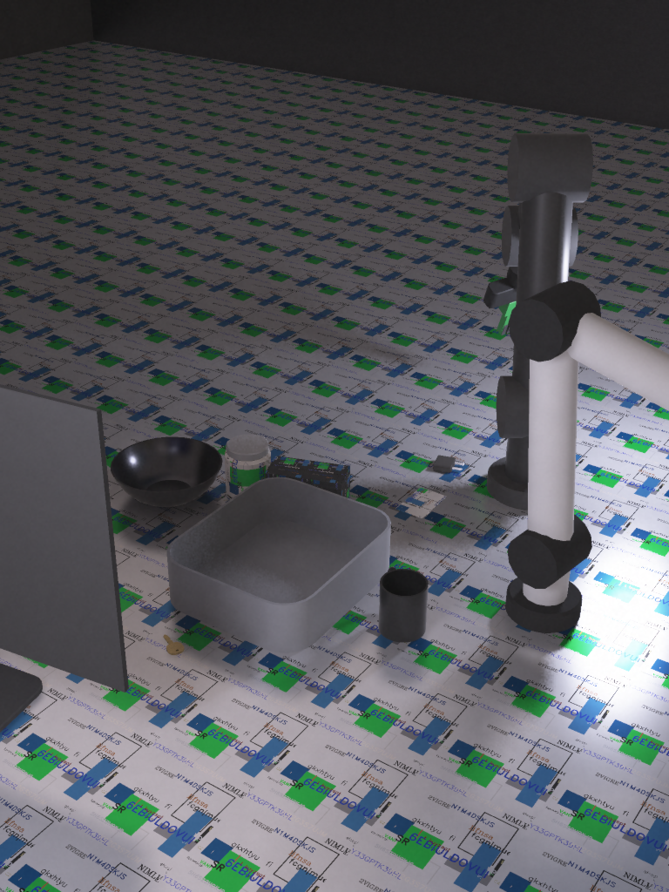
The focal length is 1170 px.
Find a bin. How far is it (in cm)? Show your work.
Location: (279, 563)
Endpoints: (186, 531), (366, 594)
Apparent span = sqrt((366 - 186)^2 + (594 - 531)^2) = 191 px
Actual span: about 29.1 cm
Depth = focal length * actual span / apparent span = 1170 * 29.1 / 191 = 178.3 cm
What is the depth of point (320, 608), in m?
1.675
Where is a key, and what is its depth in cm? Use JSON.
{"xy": [173, 646], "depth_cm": 167.6}
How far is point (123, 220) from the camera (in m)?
3.341
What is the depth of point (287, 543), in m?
1.910
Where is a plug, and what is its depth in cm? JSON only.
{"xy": [446, 463], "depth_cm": 211.9}
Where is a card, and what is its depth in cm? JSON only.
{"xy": [421, 503], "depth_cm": 202.6}
